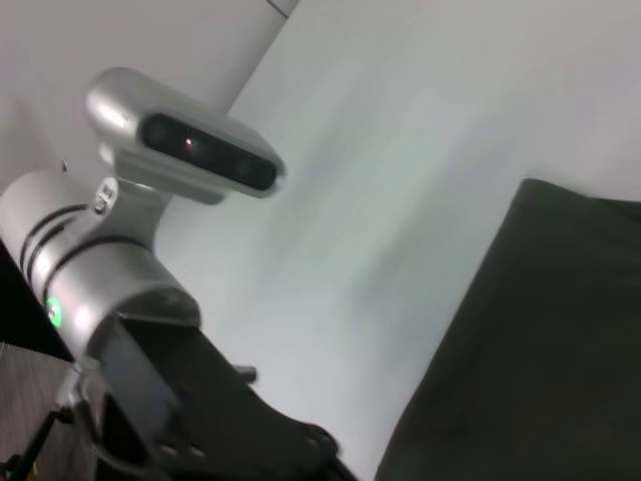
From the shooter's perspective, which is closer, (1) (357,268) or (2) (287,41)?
(1) (357,268)

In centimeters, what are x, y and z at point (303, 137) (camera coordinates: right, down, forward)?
(-2.2, -10.1, 58.5)

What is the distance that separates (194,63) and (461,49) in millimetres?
341

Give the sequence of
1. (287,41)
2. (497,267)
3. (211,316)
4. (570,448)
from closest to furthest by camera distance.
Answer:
(570,448)
(497,267)
(211,316)
(287,41)

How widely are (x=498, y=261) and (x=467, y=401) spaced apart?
0.08 metres

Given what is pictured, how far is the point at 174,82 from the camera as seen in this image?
0.70 meters

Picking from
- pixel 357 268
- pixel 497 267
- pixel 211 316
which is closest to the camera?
pixel 497 267

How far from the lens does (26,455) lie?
1.99 meters

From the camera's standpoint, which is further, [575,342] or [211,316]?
[211,316]

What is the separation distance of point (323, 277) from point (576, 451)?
0.24 m

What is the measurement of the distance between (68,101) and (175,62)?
12.3 centimetres

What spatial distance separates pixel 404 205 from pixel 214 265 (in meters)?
0.23

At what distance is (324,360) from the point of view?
449 mm

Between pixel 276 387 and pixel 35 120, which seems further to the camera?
pixel 35 120

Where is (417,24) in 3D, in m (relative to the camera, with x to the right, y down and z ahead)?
(0.079, -0.190, 0.532)

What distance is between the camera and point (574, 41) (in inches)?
15.88

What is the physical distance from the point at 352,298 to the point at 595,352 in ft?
0.61

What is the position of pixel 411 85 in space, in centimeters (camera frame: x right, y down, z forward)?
(7.0, -13.0, 50.4)

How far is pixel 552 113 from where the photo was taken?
1.288 feet

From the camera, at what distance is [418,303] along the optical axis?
40.8 centimetres

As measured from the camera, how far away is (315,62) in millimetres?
625

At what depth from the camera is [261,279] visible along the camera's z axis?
54.1cm

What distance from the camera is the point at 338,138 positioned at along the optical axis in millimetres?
546
